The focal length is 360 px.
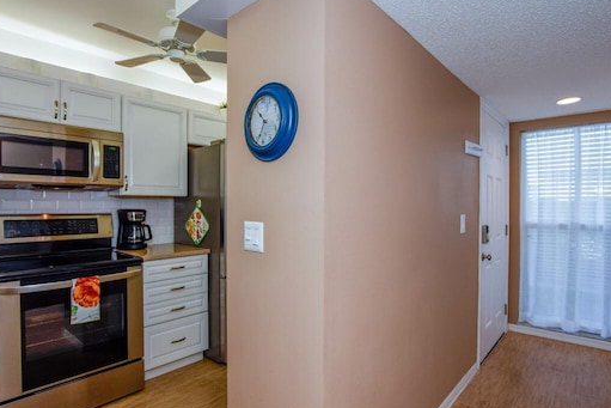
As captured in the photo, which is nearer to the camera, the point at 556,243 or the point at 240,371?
the point at 240,371

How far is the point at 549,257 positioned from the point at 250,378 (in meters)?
3.24

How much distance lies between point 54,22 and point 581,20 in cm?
309

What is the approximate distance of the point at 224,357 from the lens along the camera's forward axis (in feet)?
9.49

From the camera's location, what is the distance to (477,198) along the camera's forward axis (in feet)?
9.02

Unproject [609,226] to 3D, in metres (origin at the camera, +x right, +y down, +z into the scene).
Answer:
(2.68, 0.20, 3.17)

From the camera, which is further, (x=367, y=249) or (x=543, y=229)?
(x=543, y=229)

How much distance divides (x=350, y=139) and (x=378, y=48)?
0.48 metres

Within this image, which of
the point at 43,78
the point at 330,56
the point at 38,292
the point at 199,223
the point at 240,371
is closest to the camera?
the point at 330,56

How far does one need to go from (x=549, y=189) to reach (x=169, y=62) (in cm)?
370

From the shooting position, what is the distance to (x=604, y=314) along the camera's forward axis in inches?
126

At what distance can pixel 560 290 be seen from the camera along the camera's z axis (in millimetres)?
3424

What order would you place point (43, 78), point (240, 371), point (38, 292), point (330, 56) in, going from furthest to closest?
point (43, 78) → point (38, 292) → point (240, 371) → point (330, 56)

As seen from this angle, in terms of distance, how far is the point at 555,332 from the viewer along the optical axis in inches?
136

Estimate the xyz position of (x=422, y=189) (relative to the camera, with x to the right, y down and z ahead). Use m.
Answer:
(0.63, -0.08, 1.96)

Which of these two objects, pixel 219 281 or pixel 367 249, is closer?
pixel 367 249

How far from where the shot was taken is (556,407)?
2.32 m

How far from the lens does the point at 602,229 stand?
10.5ft

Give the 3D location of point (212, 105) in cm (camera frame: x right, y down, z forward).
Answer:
(-91, -96, 355)

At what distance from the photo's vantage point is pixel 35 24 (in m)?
2.51

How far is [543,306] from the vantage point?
138 inches

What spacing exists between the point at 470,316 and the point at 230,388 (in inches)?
73.2

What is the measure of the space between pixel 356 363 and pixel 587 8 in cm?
180
